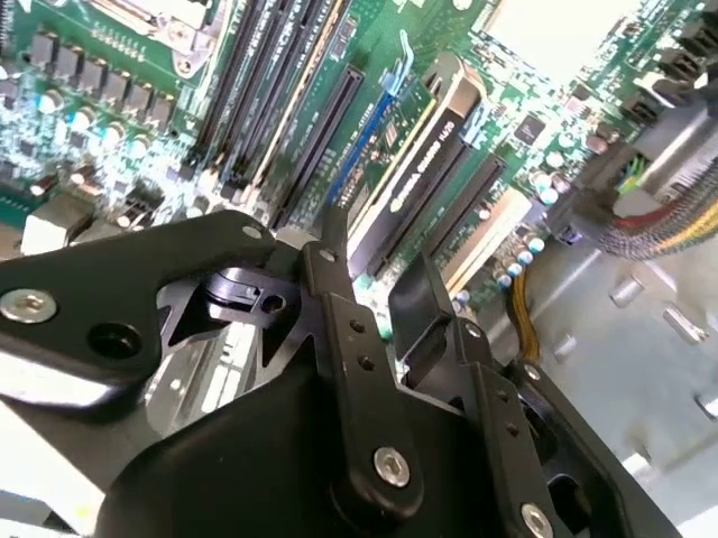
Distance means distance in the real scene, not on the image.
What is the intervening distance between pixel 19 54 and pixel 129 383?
209 mm

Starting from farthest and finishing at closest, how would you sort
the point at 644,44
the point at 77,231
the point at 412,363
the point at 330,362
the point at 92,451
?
the point at 77,231 > the point at 644,44 > the point at 412,363 > the point at 330,362 > the point at 92,451

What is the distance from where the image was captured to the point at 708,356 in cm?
15.4

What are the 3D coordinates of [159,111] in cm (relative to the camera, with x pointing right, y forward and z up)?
(-9.0, 20.1, 7.2)

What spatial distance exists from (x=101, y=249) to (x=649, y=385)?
0.188 metres

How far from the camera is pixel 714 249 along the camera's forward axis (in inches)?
6.62

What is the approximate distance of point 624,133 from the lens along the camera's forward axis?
21.4cm

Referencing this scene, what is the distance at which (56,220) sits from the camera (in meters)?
0.212

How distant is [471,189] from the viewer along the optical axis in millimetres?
223

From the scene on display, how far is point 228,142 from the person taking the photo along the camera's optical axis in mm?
212

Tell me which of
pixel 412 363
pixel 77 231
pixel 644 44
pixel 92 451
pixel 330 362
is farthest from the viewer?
pixel 77 231

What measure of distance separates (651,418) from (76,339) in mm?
185

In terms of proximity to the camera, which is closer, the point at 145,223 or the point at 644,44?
the point at 644,44

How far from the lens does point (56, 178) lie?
22.4 centimetres

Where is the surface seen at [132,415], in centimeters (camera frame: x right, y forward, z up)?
(-3.3, 6.5, -2.2)

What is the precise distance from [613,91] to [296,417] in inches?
8.41

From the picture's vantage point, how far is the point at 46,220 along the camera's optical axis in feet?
0.683

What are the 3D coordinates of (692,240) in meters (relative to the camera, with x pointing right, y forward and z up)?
(0.117, 0.153, 0.010)

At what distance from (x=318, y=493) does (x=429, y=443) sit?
25 millimetres

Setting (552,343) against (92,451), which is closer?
(92,451)

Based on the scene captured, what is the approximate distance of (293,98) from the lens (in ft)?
0.667

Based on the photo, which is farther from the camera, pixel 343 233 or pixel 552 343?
pixel 552 343

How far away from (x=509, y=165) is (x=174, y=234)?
181mm
